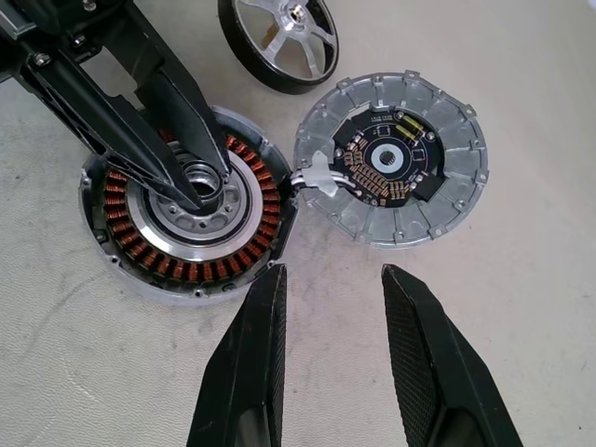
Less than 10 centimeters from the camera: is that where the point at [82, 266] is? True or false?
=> False
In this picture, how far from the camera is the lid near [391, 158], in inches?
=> 7.0 inches or so.
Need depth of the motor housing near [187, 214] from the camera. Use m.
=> The camera is 0.155 meters from the motor housing near [187, 214].
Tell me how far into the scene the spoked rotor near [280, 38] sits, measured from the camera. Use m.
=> Its depth is about 0.214 meters.
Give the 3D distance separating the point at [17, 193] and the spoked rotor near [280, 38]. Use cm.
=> About 15.7 centimeters apart.
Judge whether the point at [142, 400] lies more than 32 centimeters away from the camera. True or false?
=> False
